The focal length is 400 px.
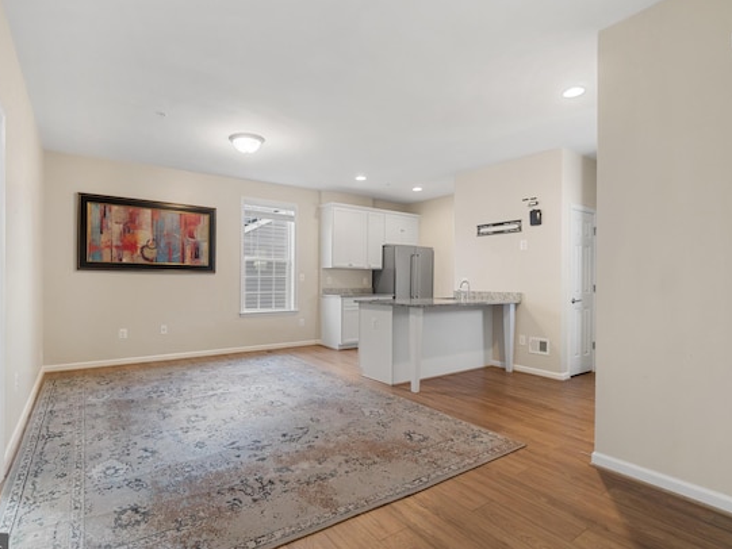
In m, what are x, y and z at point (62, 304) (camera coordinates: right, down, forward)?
(-3.56, 0.36, 4.48)

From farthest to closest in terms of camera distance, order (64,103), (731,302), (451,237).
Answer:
(451,237)
(64,103)
(731,302)

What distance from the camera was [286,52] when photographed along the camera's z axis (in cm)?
259

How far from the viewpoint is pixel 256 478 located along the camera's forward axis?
2187mm

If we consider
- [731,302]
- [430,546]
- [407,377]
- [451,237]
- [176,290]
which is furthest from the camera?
[451,237]

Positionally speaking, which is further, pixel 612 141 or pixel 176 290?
pixel 176 290

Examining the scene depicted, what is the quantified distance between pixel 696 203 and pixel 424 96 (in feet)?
6.52

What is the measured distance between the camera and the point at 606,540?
5.74 feet

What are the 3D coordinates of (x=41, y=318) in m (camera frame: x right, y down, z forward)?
(-3.54, 0.48, 4.15)

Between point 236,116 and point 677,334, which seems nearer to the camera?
point 677,334

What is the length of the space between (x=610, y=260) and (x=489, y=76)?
61.6 inches

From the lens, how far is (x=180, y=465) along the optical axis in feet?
7.57

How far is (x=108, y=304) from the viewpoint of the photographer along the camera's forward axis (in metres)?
4.76

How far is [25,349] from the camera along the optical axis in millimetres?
2971

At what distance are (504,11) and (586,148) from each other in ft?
9.17

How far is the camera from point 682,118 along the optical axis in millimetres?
2142

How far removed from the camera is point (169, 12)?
7.20 feet

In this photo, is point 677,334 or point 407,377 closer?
point 677,334

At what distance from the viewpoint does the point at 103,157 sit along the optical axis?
15.3 ft

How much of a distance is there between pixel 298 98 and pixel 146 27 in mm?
1191

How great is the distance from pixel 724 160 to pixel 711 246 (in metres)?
0.42

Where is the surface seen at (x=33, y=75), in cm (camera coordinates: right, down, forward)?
(-244, -146, 279)

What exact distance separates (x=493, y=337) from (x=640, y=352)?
9.50 feet
